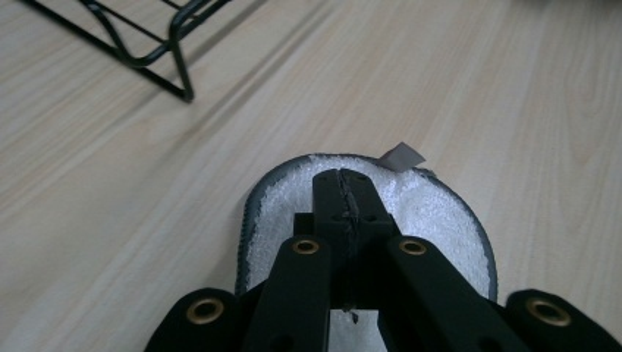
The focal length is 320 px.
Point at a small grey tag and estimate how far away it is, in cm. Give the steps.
Location: (402, 156)
Opposite edges: (392, 149), (405, 169)
Size in pixels = sqrt((405 - 392)**2 + (169 - 149)**2) = 24 px
True size ~ 1.0 cm
Depth = focal length * true size / size in pixels = 320 * 1.0 / 24 = 13.3 cm
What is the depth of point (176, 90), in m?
0.15
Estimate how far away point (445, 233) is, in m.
0.12
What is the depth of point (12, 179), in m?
0.12
